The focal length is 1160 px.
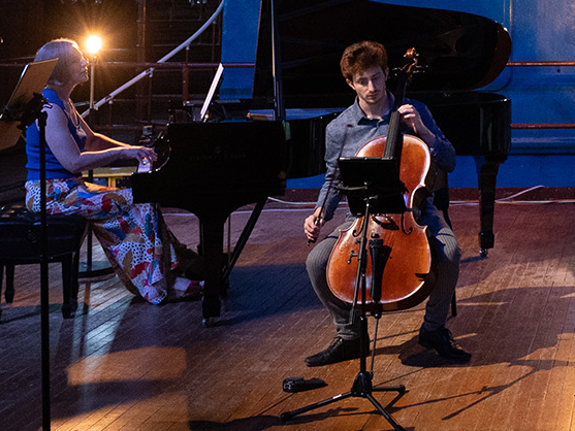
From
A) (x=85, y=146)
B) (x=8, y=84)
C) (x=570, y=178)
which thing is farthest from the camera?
(x=8, y=84)

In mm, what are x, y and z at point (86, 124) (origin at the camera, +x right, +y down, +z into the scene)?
(-1027, -473, 6135)

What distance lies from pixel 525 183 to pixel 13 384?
242 inches

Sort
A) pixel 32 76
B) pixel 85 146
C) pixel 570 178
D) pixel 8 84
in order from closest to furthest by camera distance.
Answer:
1. pixel 32 76
2. pixel 85 146
3. pixel 570 178
4. pixel 8 84

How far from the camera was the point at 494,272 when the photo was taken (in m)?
6.58

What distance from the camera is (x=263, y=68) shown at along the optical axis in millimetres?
6009

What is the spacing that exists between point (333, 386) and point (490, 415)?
707 mm

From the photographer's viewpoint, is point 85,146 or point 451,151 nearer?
point 451,151

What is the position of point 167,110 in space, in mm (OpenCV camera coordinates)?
(-1550, -1378, 15475)

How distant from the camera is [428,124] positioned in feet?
16.0

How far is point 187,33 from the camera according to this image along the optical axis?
1643 cm

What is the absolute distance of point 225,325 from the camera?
5635 mm

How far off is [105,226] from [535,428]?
277 centimetres

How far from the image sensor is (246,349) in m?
5.19

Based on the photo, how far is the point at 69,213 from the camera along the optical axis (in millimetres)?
5839

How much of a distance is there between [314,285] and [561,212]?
4438 millimetres

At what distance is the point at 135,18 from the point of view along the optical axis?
1494 cm

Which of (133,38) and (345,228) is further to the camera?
(133,38)

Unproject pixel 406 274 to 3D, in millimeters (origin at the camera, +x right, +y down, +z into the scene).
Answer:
(463, 231, 4489)

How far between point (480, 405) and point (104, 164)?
7.49 ft

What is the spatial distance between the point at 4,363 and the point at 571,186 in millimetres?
6067

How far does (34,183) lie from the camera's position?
702 centimetres

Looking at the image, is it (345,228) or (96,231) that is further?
(96,231)
